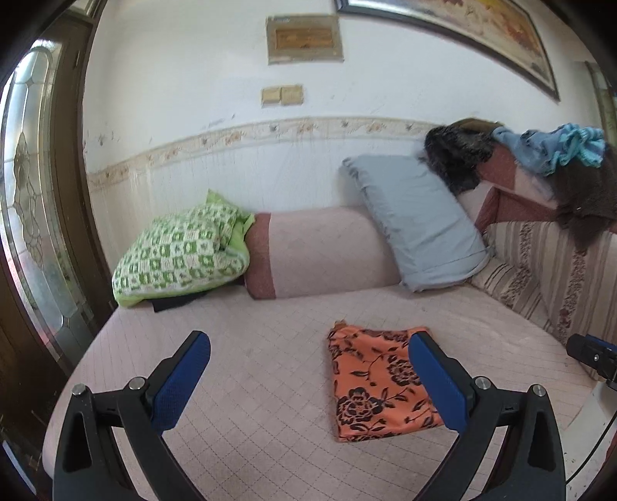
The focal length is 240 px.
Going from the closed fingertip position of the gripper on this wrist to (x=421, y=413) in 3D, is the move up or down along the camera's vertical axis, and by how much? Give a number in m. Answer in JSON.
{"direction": "down", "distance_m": 0.211}

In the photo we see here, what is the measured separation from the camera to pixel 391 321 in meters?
0.607

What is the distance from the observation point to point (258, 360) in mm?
512

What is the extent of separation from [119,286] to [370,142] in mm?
1133

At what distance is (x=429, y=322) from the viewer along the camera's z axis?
581mm

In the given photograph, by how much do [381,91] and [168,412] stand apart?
1.186m

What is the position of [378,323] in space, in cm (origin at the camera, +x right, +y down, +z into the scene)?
(19.3, 16.0, 60.7)

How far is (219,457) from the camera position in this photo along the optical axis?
0.925ft

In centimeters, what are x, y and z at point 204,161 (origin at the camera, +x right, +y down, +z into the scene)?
(-45.1, -45.4, 89.6)

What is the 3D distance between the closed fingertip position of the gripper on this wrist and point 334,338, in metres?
0.409

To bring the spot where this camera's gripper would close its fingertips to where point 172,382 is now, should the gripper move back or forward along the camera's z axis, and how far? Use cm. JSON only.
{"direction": "back", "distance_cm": 6.1}

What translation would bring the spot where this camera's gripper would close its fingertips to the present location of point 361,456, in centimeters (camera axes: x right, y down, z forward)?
(8.9, 27.8, 15.4)

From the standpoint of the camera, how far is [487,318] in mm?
538

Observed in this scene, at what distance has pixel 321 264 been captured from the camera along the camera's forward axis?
77.2 cm

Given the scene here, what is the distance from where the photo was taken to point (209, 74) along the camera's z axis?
728 millimetres

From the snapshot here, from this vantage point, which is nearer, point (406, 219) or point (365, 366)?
point (365, 366)

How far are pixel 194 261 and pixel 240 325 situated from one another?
0.223 metres

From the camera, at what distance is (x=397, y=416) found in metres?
0.310

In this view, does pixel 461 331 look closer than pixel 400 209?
Yes

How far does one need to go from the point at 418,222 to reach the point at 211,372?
72.7 centimetres

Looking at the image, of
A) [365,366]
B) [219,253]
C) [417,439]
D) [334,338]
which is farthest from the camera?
[219,253]

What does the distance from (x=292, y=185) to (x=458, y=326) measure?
2.698 feet

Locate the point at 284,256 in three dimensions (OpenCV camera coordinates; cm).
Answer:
(-7.4, -2.6, 76.8)

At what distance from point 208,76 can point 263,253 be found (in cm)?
84.7

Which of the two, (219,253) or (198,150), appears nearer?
(219,253)

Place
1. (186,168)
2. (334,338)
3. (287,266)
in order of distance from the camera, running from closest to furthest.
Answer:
(334,338) < (287,266) < (186,168)

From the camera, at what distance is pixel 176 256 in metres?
0.612
